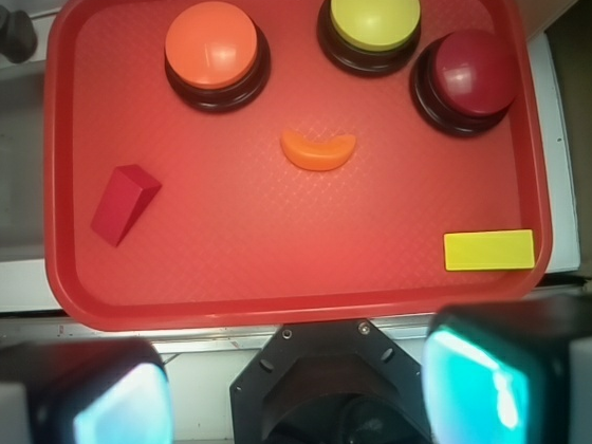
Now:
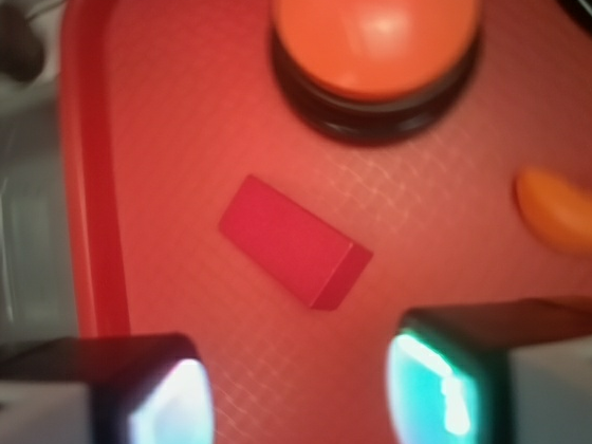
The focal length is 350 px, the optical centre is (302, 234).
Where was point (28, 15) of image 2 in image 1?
[32, 15]
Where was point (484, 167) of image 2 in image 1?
[273, 128]
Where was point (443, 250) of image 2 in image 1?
[249, 167]
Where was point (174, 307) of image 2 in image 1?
[100, 191]
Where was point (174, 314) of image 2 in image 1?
[99, 195]
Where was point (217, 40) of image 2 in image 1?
[141, 47]
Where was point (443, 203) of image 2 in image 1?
[251, 144]
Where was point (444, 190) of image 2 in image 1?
[252, 138]
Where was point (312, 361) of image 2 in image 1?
[175, 223]
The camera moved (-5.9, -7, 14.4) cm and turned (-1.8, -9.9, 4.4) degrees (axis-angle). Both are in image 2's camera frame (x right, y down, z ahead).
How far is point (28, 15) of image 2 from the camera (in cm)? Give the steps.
Match in image 1: (32, 15)
Lens distortion: too large to triangulate
Depth ~ 17.5 cm
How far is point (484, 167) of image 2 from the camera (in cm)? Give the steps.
Match in image 1: (273, 128)
Lens distortion: small
Without the rotation = (273, 128) rotated by (1.8, 9.9, -4.4) degrees = (325, 116)
Shift in x = 325 - 484 = -159 px
Pixels from centre = 325 - 302 = 23 px
Depth = (focal length * move right - pixels from centre * move ahead) / shift = (350 * (-5.9) - 23 * 14.4) / (-159) = (-2065 - 331.2) / (-159) = -2396.2 / (-159) = 15.1 cm
